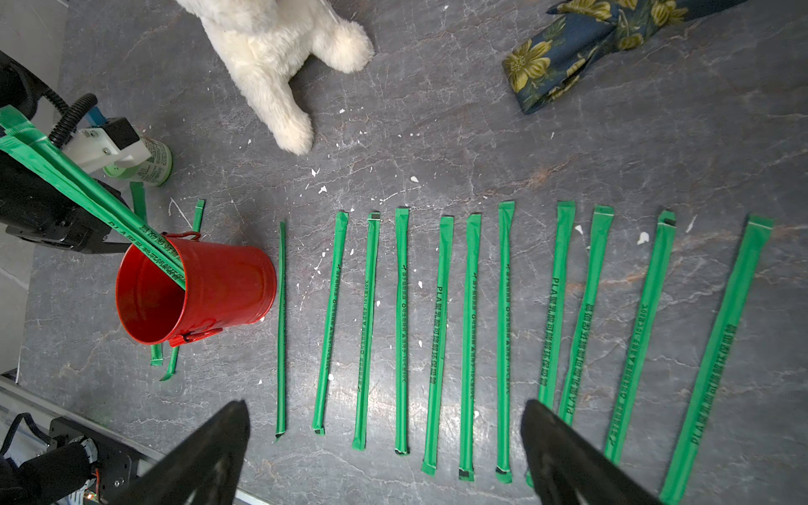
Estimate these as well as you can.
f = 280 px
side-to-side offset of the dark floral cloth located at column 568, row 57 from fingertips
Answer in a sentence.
To be in line with the dark floral cloth located at column 568, row 57, the fingertips should slide 15.3 centimetres to the right.
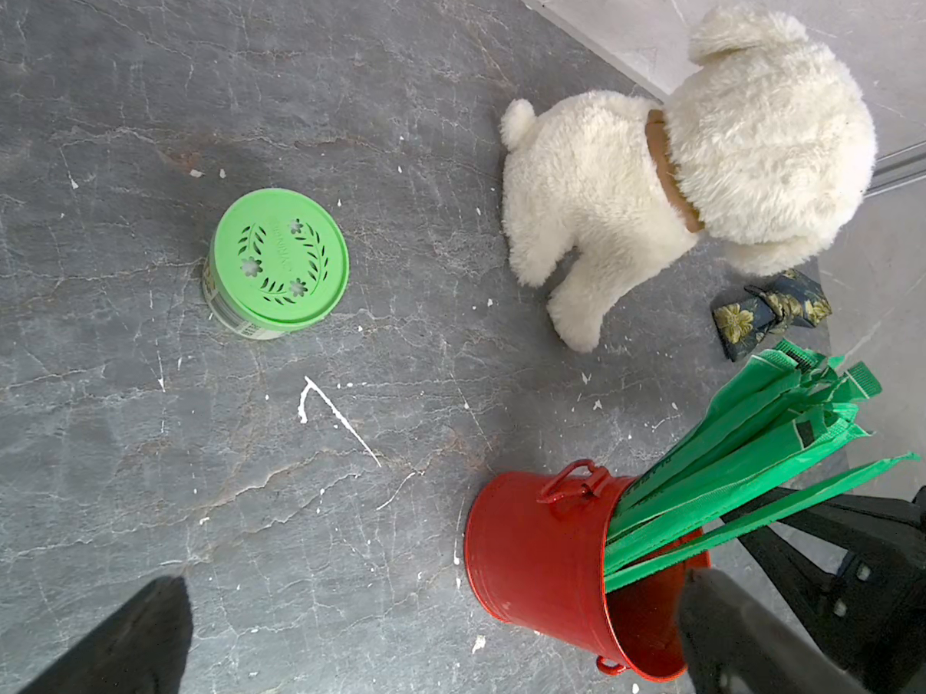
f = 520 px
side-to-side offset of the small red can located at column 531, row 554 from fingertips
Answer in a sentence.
To be in line with the small red can located at column 531, row 554, the fingertips should slide 5.3 centimetres to the right.
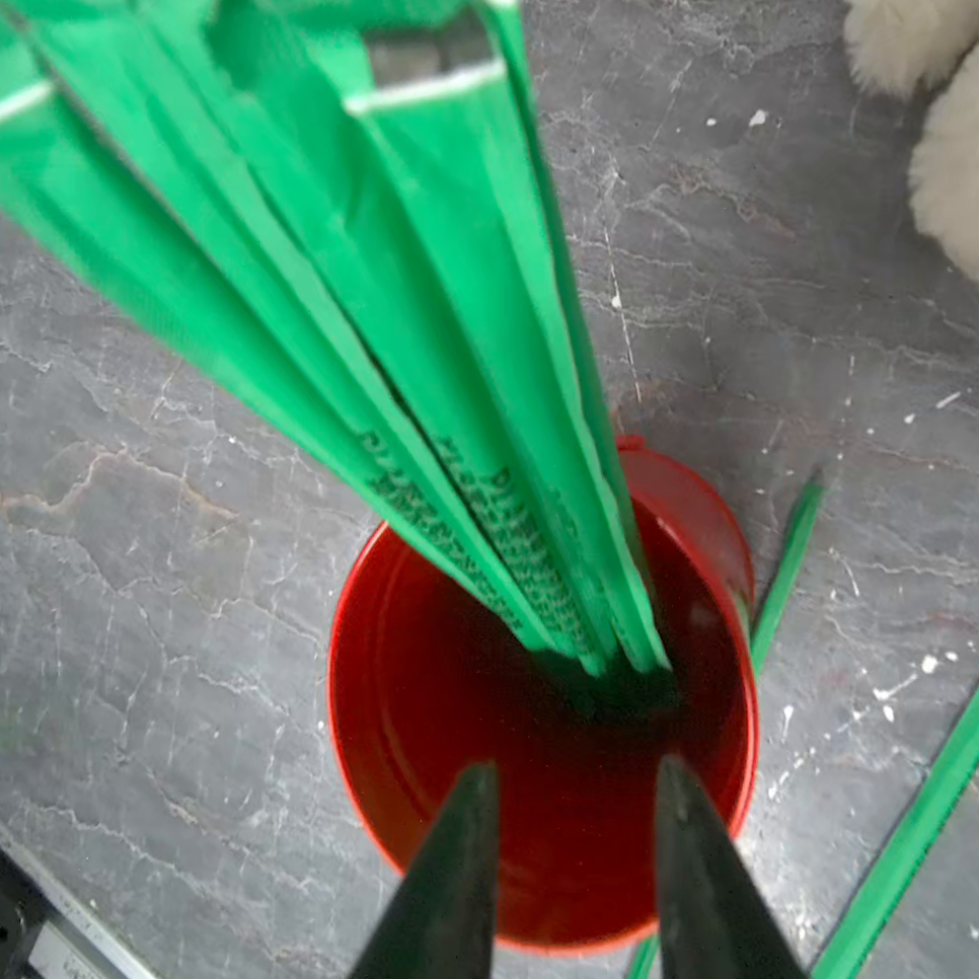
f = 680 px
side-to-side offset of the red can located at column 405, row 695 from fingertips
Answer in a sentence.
To be in line with the red can located at column 405, row 695, the fingertips should slide 4.6 centimetres to the left.
